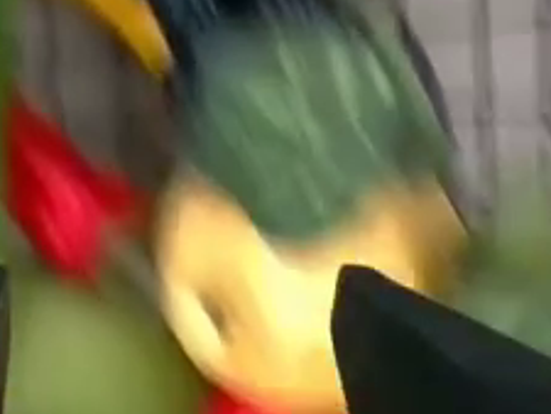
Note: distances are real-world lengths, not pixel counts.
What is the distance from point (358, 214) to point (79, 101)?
134mm

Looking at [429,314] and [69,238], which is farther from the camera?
[69,238]

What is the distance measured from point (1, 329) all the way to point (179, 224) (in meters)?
0.129

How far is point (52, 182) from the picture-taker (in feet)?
0.725

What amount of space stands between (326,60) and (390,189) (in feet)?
0.106

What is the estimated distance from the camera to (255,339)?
0.667ft

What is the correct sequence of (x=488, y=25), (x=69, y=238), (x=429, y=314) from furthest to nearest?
(x=488, y=25) → (x=69, y=238) → (x=429, y=314)

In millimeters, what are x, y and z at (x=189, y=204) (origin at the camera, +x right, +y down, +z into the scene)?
(-24, -1, 218)

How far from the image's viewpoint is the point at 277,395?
20.9cm

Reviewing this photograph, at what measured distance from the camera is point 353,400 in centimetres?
10.2

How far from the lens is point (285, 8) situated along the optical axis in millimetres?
188

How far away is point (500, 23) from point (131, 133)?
0.135m

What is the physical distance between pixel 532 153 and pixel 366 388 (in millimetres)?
221

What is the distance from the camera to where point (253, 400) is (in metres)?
0.218

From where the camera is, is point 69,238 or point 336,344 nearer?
point 336,344

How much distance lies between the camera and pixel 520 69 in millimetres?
298

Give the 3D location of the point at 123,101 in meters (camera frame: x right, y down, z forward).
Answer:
(-0.055, -0.038, 0.283)

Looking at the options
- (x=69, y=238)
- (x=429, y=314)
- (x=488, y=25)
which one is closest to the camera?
(x=429, y=314)

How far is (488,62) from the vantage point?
11.71 inches

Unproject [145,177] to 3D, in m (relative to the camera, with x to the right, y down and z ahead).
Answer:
(-0.047, -0.010, 0.282)

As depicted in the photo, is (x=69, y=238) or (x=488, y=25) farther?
(x=488, y=25)

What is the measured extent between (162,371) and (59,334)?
0.097 feet

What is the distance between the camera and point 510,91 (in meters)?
0.298
